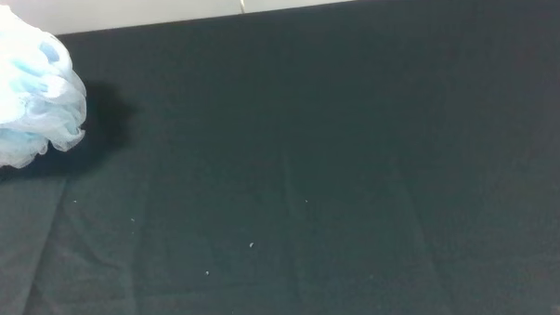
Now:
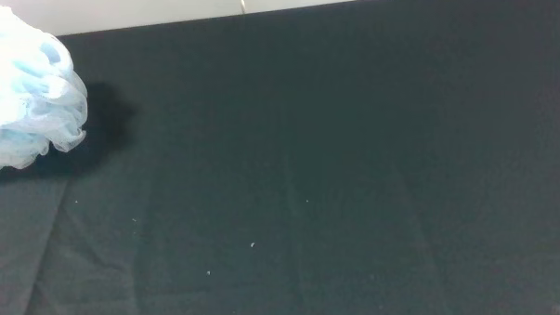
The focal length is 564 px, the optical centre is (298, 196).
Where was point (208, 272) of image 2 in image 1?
[207, 272]
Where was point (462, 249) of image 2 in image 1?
[461, 249]
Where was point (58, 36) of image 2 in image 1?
[58, 35]
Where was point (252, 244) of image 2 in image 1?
[250, 244]
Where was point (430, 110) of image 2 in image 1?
[429, 110]
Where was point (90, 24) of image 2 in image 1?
[89, 23]
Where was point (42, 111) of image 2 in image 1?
[40, 110]
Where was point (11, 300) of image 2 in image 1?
[9, 300]
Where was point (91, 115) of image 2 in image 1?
[90, 115]
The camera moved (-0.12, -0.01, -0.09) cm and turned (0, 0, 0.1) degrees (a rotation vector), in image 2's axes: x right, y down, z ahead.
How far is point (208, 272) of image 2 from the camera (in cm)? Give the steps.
Same point in image 1: (207, 272)
Lens distortion: small
Without the rotation = (207, 272) rotated by (0, 0, -0.1) degrees = (207, 272)
Disparity in x = 207 − 208 = -1 px, too small to triangulate
Estimated depth ≈ 43.4 cm
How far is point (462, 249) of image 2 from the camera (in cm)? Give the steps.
Same point in image 1: (461, 249)
Lens distortion: small
Without the rotation = (461, 249) rotated by (0, 0, -0.1) degrees = (461, 249)
Disparity in x = 461 − 462 = -1 px, too small to triangulate
Estimated depth ≈ 42.4 cm
